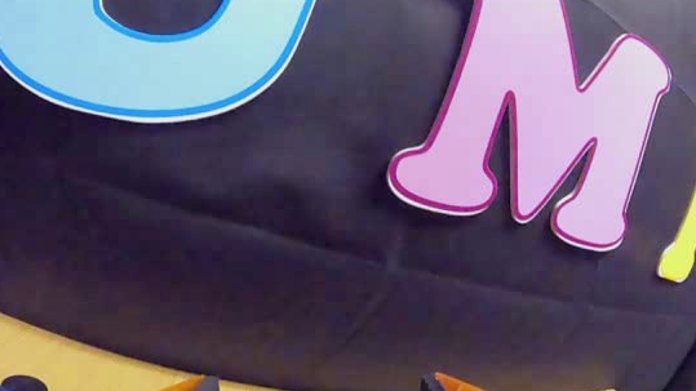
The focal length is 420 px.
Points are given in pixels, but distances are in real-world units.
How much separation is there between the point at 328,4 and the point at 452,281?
1.027 feet

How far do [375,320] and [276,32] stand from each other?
318mm

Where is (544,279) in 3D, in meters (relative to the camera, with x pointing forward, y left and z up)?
(0.424, -0.224, -0.107)

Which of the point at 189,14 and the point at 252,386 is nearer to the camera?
the point at 189,14

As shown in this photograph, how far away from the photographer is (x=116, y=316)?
36.9 centimetres

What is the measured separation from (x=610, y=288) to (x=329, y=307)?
376mm

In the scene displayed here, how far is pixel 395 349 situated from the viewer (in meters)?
0.42

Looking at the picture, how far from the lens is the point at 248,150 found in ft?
1.04

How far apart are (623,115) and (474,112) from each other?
0.20 m

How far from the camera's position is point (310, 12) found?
294 millimetres

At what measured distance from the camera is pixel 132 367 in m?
0.40

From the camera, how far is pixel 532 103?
0.35 metres

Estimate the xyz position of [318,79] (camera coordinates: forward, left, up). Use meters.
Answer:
(0.310, 0.022, 0.103)

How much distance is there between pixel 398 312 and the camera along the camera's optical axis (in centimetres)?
40.3

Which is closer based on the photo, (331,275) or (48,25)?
(48,25)

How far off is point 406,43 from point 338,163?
0.415 feet

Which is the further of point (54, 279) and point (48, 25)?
point (54, 279)

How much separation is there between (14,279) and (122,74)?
29.0 centimetres

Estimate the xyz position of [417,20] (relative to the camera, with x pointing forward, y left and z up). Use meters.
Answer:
(0.313, -0.060, 0.166)

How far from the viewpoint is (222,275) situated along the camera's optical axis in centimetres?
35.9

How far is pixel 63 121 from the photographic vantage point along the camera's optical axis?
0.913ft
